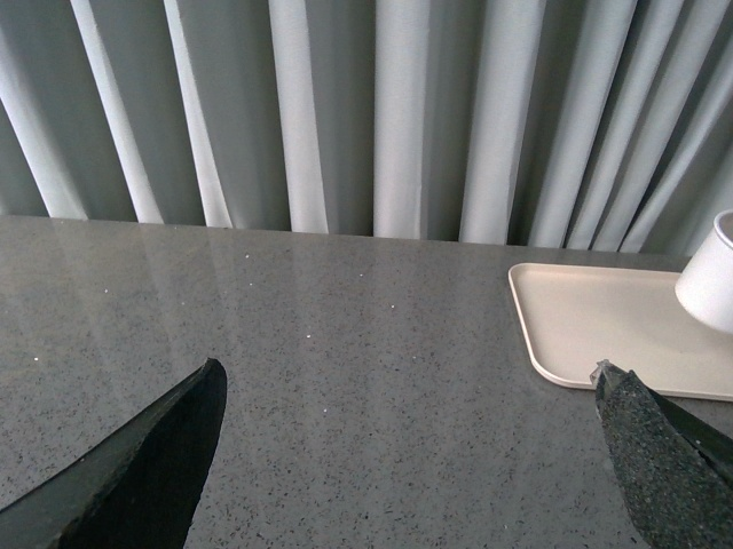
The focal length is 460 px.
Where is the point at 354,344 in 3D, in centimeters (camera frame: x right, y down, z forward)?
(-1.2, 6.6, 47.8)

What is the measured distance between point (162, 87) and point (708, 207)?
0.772 m

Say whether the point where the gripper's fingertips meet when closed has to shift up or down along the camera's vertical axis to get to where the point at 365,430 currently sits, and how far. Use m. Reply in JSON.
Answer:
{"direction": "down", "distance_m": 0.103}

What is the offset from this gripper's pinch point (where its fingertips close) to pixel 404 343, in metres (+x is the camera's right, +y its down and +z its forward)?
(0.032, 0.044, 0.377)

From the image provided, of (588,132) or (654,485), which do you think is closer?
(654,485)

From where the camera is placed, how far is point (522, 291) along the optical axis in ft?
1.873

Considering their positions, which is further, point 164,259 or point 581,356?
point 164,259

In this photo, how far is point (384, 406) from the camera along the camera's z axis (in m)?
0.403

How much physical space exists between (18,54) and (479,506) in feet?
2.477

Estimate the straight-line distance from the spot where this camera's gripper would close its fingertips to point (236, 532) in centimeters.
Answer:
26.9

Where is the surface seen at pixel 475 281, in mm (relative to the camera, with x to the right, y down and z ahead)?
(142, 1, 591)

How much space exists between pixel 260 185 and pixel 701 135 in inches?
23.20

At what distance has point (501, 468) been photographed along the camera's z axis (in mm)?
350

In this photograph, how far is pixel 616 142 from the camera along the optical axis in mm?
566

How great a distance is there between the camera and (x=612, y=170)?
1.936 ft

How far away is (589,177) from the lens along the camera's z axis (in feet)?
2.017

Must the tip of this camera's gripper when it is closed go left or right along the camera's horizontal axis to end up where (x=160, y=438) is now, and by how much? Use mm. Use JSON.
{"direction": "left", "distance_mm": 42}

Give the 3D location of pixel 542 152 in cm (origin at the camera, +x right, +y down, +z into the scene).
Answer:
(24.2, -17.7, 62.4)

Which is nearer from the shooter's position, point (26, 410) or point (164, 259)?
point (26, 410)

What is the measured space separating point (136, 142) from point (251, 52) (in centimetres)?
20.6

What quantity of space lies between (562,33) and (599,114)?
106 mm

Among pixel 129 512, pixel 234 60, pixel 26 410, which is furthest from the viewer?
pixel 234 60

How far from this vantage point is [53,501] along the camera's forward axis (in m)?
0.061

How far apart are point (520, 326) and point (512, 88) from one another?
0.288m

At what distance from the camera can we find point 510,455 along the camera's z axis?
0.360 metres

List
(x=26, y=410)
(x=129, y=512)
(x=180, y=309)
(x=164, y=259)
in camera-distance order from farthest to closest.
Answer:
(x=164, y=259) → (x=180, y=309) → (x=26, y=410) → (x=129, y=512)

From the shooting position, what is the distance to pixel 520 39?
519 millimetres
